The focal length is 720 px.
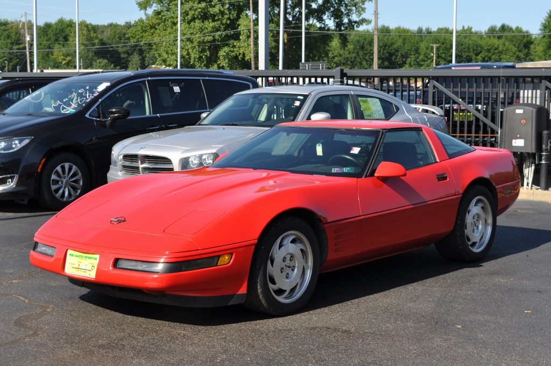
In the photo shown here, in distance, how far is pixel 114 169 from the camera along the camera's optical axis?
9117mm

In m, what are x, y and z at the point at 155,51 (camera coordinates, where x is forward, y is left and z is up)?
(70.44, 11.75, 12.86)

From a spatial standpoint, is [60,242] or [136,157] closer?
[60,242]

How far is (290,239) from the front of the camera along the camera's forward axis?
16.0 feet

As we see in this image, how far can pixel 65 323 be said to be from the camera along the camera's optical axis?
184 inches

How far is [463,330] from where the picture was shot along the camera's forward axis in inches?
181

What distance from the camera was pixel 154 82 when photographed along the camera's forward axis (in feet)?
35.7

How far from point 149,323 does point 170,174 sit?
1504 mm

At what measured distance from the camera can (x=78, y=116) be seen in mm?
10055

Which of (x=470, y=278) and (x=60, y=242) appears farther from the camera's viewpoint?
(x=470, y=278)

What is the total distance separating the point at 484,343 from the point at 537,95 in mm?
9649

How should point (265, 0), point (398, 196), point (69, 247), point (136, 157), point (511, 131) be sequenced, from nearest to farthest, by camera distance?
1. point (69, 247)
2. point (398, 196)
3. point (136, 157)
4. point (511, 131)
5. point (265, 0)

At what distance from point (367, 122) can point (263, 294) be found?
219cm

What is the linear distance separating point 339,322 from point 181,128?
220 inches

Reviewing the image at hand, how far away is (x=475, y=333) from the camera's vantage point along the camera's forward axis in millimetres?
4520

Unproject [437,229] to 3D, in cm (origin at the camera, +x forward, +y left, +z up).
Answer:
(611, -138, -39)

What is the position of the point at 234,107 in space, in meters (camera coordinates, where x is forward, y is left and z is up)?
(9.80, 0.56, 1.03)

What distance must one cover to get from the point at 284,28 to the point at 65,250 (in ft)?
204

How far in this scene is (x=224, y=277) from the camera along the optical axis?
14.6ft

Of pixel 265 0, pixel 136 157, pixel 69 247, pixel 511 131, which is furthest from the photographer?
pixel 265 0

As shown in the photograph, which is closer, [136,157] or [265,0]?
[136,157]

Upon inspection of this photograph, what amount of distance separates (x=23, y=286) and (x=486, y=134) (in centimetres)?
992

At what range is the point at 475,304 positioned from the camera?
520 cm
